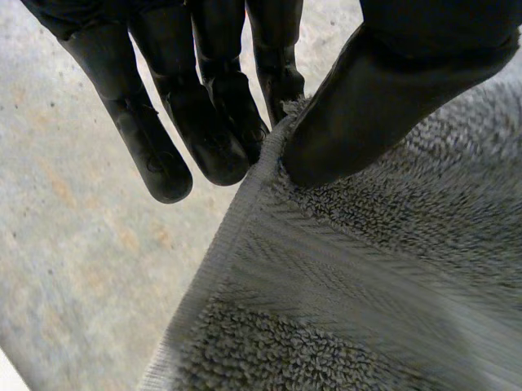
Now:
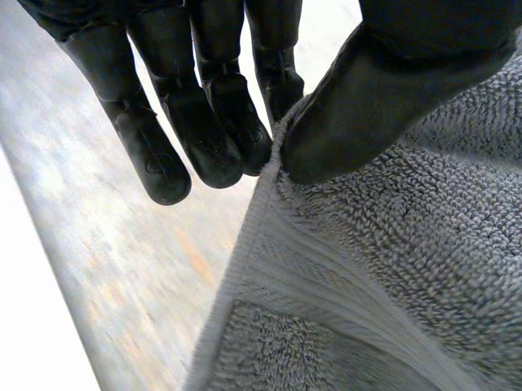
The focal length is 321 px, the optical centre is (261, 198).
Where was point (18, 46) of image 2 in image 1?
out of view
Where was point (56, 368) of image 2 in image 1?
out of view
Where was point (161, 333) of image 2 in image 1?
[25, 248]
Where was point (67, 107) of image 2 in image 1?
out of view
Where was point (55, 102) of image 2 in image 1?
out of view
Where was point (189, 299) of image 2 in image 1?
[52, 219]
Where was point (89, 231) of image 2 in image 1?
out of view
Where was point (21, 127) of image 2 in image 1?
out of view
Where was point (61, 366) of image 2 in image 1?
out of view
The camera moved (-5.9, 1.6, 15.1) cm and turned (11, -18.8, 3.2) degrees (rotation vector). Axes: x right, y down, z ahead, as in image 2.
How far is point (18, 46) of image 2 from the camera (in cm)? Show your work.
In image 1: out of view, so can't triangulate
Depth ≈ 74.3 cm
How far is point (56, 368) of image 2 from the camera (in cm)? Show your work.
In image 1: out of view, so can't triangulate
Depth ≈ 44.7 cm
